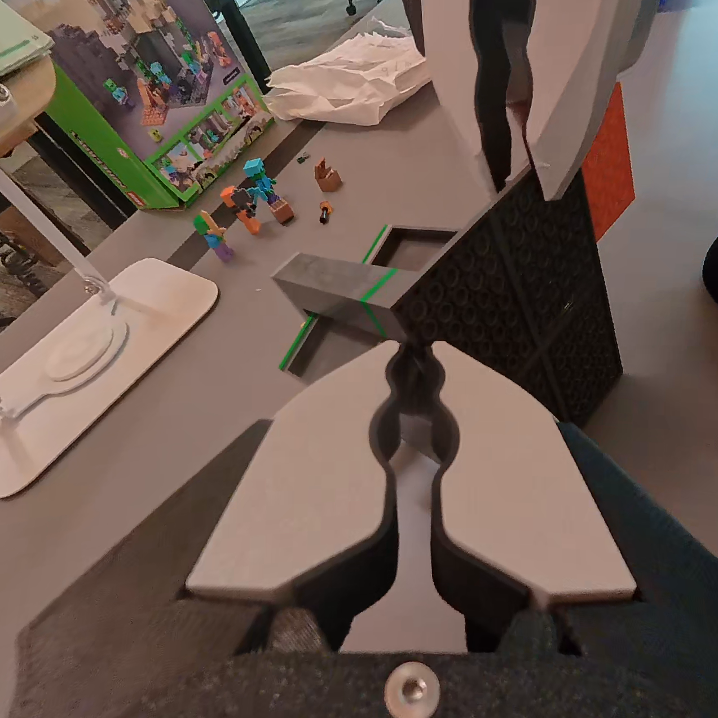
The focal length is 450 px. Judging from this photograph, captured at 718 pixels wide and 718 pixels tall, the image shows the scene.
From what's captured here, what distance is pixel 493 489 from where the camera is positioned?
76mm

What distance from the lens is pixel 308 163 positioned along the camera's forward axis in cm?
52.0

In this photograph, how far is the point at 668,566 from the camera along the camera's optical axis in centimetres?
6.0

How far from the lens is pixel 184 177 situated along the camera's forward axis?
21.83 inches

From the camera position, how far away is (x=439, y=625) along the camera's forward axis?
18.9 cm

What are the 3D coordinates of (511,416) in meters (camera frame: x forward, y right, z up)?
(0.092, 0.033, -0.012)

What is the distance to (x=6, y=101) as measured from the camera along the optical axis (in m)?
0.351

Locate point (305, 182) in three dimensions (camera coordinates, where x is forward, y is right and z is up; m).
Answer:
(0.495, -0.050, 0.183)

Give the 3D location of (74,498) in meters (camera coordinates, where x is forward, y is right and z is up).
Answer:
(0.334, -0.187, -0.096)

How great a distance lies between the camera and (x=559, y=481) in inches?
2.99

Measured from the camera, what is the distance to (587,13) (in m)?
0.116

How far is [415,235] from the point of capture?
195 mm
